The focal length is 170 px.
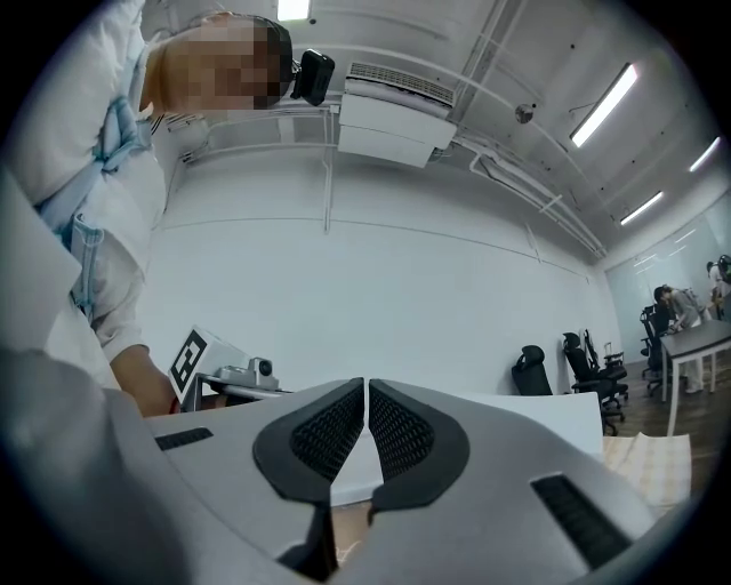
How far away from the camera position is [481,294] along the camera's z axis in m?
1.277

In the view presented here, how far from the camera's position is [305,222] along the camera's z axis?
3.917ft

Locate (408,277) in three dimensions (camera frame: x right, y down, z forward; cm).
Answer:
(29.3, -12.4, 118.7)

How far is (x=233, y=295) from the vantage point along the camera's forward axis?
930 millimetres

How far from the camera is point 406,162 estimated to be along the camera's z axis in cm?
142.4

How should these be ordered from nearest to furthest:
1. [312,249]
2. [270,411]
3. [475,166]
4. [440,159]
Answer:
[270,411] → [312,249] → [475,166] → [440,159]

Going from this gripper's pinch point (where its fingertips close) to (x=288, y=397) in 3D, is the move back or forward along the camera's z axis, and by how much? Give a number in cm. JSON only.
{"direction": "back", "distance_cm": 2.9}

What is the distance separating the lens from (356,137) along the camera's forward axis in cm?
118.9

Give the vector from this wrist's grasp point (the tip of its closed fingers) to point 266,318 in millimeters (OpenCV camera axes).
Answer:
(-578, 84, 820)

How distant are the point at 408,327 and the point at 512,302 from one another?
1138 mm

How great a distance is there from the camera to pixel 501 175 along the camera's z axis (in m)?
1.340

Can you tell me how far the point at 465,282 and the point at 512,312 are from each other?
588 mm

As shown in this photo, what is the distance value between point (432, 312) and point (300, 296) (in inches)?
33.85

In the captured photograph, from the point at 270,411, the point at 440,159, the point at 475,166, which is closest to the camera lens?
the point at 270,411

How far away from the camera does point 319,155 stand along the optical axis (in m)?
1.475

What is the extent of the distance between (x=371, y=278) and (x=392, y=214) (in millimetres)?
651

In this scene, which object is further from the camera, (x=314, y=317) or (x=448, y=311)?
(x=448, y=311)

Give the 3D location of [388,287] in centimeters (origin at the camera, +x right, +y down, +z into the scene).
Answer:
(14.8, -4.9, 113.1)

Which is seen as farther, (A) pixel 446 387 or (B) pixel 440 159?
(B) pixel 440 159

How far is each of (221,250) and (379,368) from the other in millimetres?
1345

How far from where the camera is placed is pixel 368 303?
3.501 feet

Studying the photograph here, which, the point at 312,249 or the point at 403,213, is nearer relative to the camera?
the point at 312,249

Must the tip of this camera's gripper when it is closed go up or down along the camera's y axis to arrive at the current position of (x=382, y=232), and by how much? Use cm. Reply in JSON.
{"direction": "up", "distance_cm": 53.3}

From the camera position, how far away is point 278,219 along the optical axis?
116.3 cm

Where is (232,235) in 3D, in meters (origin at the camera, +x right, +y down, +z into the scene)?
(-0.996, -0.438, 1.059)

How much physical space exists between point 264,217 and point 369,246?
0.844 meters

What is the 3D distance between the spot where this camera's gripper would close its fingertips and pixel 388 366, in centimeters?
94.0
